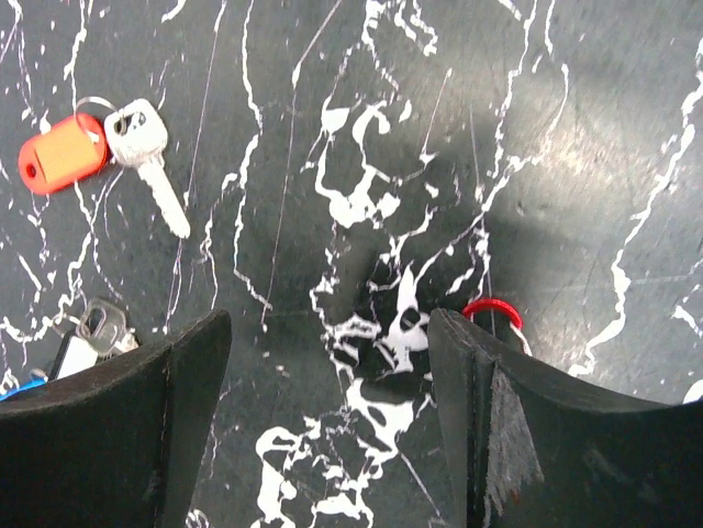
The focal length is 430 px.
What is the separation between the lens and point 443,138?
138 mm

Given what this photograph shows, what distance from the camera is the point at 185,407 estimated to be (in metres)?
0.11

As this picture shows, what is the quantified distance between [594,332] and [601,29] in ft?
0.30

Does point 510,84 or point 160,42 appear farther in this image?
point 160,42

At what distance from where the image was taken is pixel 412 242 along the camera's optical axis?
0.15 meters

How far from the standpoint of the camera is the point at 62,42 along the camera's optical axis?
6.47 inches

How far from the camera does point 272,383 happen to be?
17.8 cm

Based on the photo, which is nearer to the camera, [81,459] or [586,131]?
[81,459]

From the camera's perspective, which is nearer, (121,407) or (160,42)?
(121,407)

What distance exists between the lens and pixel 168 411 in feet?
0.34

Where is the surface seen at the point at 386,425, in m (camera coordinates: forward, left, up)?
(0.169, -0.013, -0.061)

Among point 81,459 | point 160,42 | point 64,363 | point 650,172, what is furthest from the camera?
point 64,363

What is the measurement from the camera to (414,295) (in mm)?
153

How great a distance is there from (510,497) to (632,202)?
9.5cm

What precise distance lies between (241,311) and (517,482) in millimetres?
123

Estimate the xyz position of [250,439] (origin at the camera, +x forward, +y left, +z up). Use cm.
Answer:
(18.8, 4.4, -7.5)

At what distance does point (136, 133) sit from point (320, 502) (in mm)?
169

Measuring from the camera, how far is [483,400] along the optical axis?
9.6 centimetres

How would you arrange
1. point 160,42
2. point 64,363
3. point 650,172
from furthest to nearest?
point 64,363, point 160,42, point 650,172

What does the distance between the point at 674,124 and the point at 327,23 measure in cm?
10.8

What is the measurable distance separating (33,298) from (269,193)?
13.4 cm

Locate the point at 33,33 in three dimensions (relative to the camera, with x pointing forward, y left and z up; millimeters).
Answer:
(167, 124, 91)

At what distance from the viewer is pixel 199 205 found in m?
0.17
